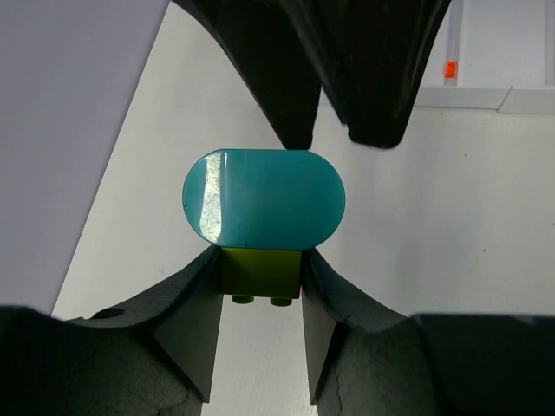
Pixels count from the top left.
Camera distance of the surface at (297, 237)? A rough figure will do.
Around 0.13 meters
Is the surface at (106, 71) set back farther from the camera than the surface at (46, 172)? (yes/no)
Yes
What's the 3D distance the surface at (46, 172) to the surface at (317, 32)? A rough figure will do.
Around 0.45 meters
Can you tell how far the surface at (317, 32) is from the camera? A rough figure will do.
Around 0.08 meters
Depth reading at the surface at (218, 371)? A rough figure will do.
Around 0.37 meters
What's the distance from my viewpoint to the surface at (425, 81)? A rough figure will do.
Around 0.40 meters
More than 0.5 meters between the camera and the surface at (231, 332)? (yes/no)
No
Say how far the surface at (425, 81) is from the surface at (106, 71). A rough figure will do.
Around 0.43 meters
